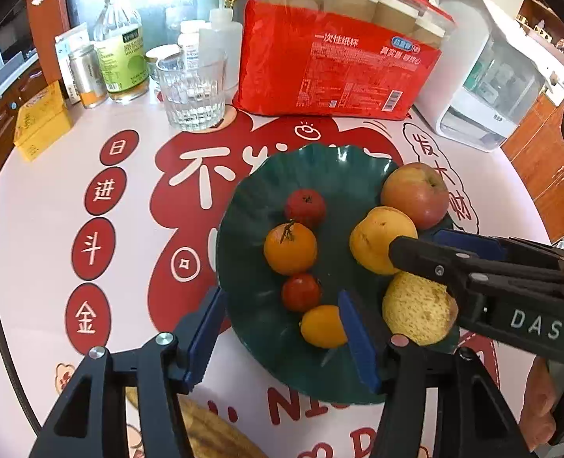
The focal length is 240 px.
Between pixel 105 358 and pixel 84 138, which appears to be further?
pixel 84 138

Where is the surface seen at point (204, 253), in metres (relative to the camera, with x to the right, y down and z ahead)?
(-0.064, 0.020, 0.195)

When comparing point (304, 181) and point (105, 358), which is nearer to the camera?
point (105, 358)

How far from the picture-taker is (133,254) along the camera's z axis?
18.3cm

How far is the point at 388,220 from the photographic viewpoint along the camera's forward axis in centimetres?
16.4

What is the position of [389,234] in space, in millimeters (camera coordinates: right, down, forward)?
(76, 4, 160)

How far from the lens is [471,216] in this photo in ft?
0.903

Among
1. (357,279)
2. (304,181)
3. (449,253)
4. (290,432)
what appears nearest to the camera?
(449,253)

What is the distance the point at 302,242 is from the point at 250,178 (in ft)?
0.247

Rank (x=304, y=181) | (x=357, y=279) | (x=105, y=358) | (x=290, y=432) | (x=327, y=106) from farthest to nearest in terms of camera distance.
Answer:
1. (x=327, y=106)
2. (x=304, y=181)
3. (x=357, y=279)
4. (x=290, y=432)
5. (x=105, y=358)

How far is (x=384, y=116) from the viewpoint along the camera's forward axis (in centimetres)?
33.2

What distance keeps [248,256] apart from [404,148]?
285 mm

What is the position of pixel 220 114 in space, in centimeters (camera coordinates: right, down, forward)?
(-7.7, -14.5, 27.5)

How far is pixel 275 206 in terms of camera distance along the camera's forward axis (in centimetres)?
20.8

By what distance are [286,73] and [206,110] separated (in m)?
0.103

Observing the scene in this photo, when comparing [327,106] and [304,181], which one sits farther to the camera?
[327,106]

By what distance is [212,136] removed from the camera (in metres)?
0.262

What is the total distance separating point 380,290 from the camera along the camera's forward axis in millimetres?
194

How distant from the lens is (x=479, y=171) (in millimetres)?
343

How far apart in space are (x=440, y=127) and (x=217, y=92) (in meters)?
0.378

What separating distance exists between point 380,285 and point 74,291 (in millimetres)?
277

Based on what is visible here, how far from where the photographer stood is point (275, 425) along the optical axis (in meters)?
0.137

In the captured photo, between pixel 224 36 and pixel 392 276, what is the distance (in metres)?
0.336
